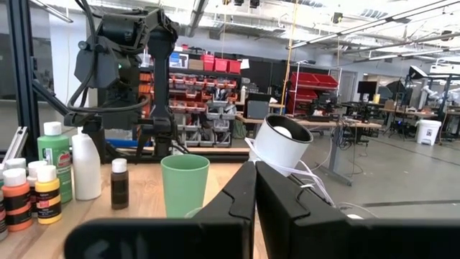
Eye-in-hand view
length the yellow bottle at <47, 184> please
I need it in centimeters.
10.2
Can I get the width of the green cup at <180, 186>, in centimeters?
7.2
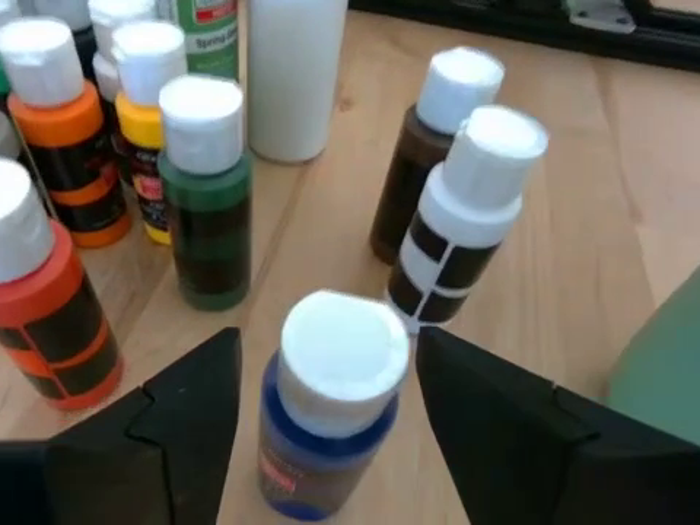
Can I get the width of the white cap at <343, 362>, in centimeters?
2.5
